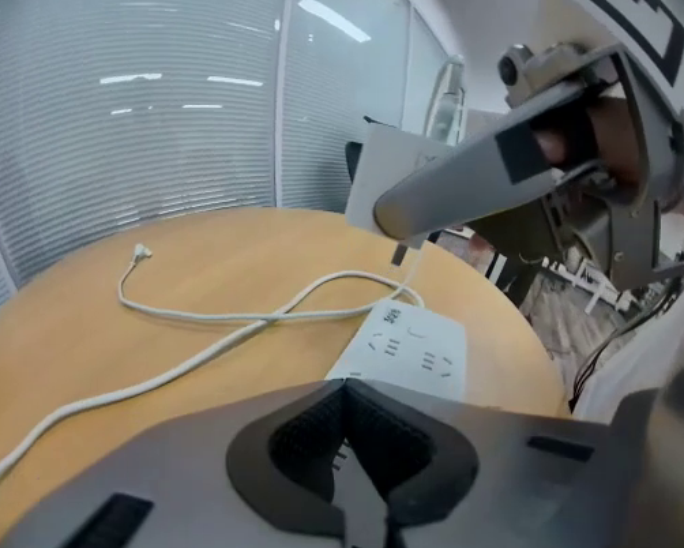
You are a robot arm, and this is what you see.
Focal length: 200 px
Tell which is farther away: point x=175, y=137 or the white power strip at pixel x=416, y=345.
point x=175, y=137
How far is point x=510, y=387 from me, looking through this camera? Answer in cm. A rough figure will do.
13
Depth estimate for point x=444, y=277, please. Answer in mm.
313
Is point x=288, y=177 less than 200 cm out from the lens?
yes
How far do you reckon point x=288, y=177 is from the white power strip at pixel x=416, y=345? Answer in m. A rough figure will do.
0.91
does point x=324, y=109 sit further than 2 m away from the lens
no
